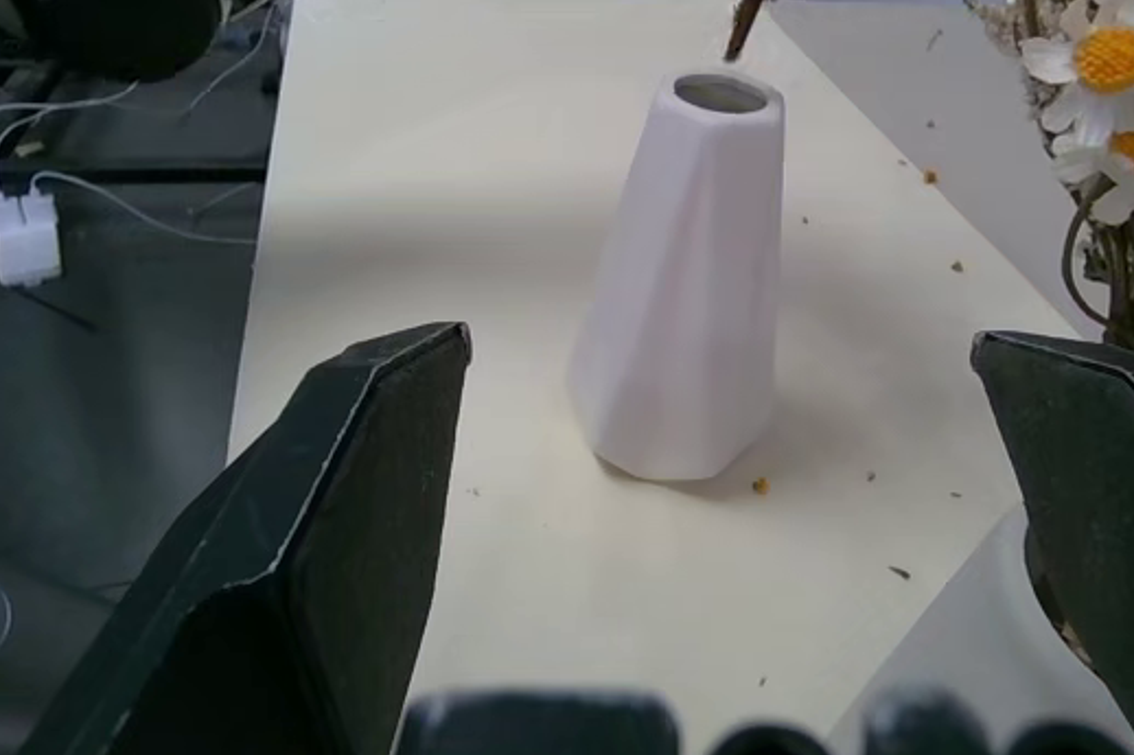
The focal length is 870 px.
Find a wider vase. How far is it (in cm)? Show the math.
Position in the image: (673, 355)
Opposite edges: (668, 478), (683, 74)
Size in the image = sqrt((683 - 668)^2 + (478 - 74)^2) = 404 px
Physical size ≈ 14.6 cm
Depth = focal length * physical size / size in the image = 870 * 14.6 / 404 = 31.4 cm
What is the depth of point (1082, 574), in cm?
8.1
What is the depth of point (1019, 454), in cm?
9.5
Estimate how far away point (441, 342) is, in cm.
9.4
